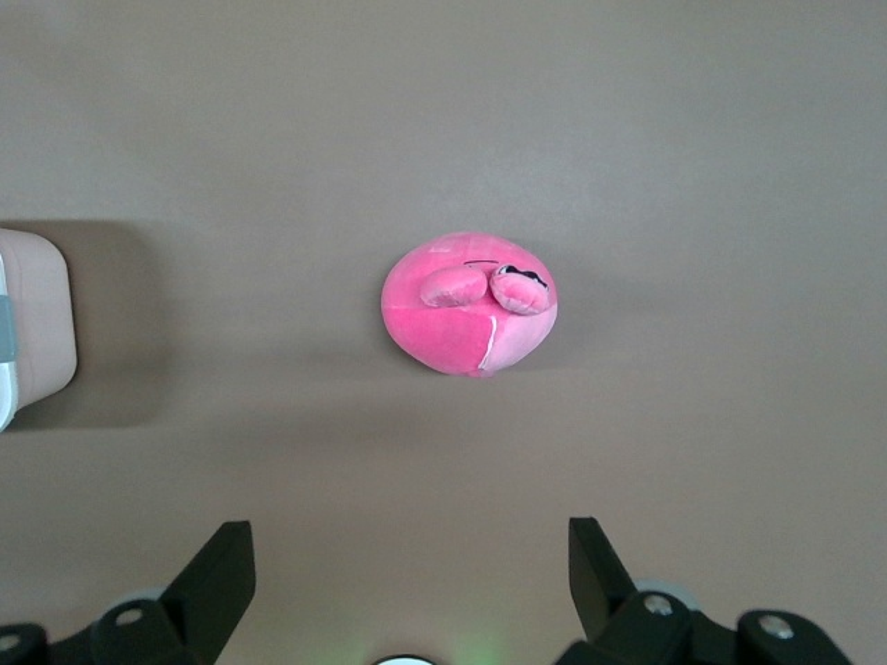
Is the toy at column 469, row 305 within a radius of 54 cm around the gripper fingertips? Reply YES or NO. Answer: YES
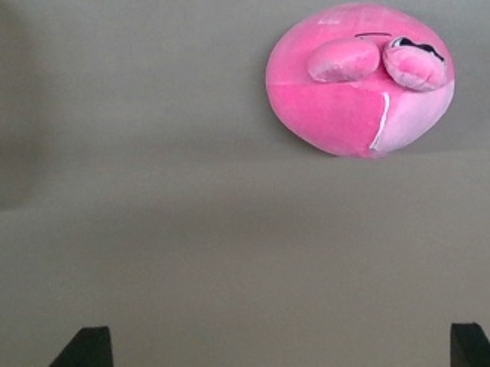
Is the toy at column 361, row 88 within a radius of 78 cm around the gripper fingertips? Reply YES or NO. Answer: YES
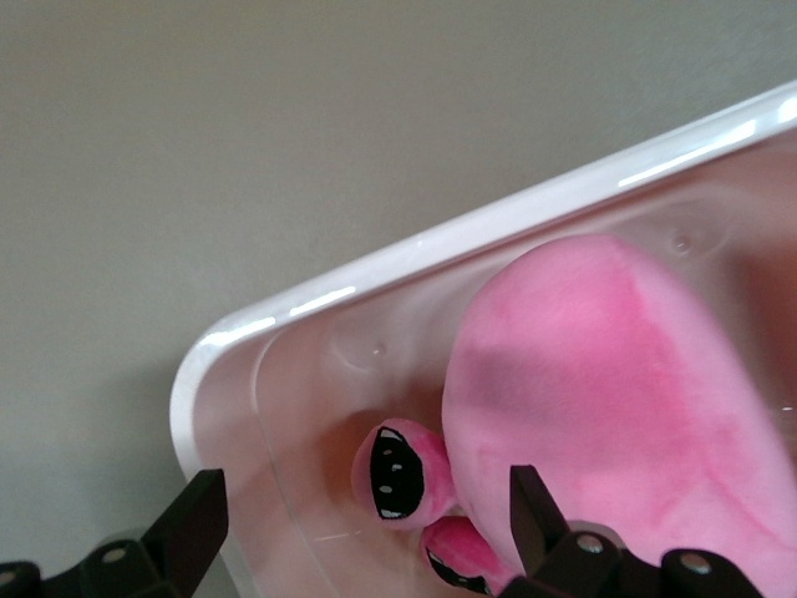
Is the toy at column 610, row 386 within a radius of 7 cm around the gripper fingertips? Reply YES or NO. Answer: NO
